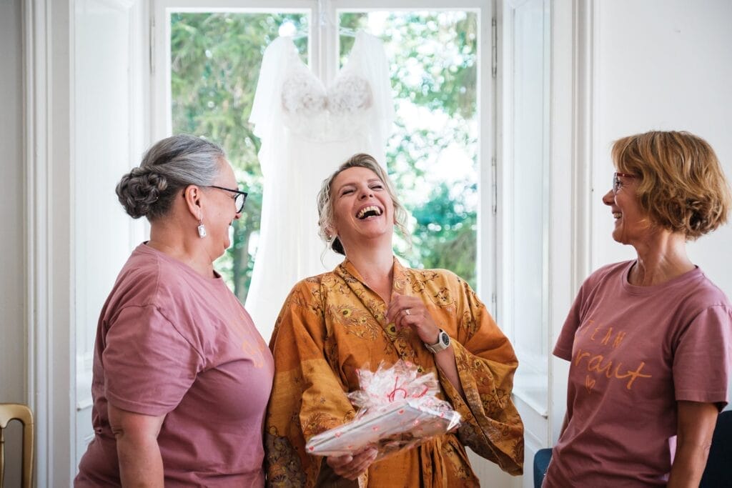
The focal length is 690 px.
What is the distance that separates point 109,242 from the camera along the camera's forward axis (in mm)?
2730

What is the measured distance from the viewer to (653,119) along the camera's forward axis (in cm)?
241

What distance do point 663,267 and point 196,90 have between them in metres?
2.34

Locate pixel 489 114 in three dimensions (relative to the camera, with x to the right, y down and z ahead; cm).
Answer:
(56, -59, 314)

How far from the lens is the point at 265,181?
298cm

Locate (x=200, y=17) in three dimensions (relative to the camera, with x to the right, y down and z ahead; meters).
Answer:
(-0.76, -1.04, 3.18)

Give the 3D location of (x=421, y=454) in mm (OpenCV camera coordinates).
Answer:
(142, 539, 1771)

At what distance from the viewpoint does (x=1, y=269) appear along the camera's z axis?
7.57ft

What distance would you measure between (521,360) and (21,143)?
2.07 meters

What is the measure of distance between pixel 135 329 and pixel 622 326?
3.45 feet

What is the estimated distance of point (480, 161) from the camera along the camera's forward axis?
316 centimetres

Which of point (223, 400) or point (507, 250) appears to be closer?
point (223, 400)

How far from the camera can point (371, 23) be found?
3.20 metres

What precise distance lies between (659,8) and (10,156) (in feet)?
7.45

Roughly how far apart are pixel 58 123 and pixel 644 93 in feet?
6.58

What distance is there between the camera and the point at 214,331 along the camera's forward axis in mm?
1514

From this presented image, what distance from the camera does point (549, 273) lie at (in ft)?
8.00

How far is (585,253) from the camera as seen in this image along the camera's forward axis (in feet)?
7.73

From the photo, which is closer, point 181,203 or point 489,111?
point 181,203

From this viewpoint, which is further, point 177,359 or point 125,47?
point 125,47

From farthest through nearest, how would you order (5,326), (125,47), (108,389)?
(125,47) → (5,326) → (108,389)

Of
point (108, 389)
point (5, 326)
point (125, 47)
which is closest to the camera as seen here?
point (108, 389)

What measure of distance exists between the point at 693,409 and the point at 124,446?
113 centimetres
